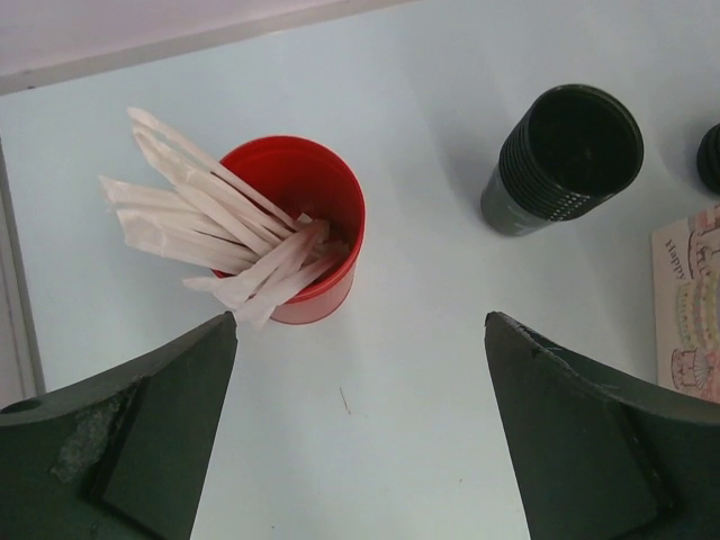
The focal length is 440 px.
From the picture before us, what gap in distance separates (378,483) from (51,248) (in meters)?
0.370

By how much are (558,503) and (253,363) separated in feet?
1.095

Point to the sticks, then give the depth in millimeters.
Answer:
(190, 214), 246 millimeters

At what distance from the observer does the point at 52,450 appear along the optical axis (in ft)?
0.203

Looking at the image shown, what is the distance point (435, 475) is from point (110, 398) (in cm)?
36.0

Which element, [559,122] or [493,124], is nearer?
[559,122]

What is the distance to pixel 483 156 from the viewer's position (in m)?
0.456

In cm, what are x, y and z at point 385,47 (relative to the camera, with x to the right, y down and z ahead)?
(2.3, -24.7, 47.7)

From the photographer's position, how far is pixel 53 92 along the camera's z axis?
1.446 feet

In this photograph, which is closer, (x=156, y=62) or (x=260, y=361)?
(x=260, y=361)

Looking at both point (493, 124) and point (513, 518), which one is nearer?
point (513, 518)

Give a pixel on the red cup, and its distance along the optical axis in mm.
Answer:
(321, 198), 371 mm

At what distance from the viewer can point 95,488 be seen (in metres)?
0.072

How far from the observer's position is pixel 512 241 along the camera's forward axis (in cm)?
43.7

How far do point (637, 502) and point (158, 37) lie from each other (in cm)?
54.7

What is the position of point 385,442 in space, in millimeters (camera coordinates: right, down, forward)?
(19, 150, 388)

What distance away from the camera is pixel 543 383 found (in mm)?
102

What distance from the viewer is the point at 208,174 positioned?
243 mm

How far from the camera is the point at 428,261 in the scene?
1.403 ft
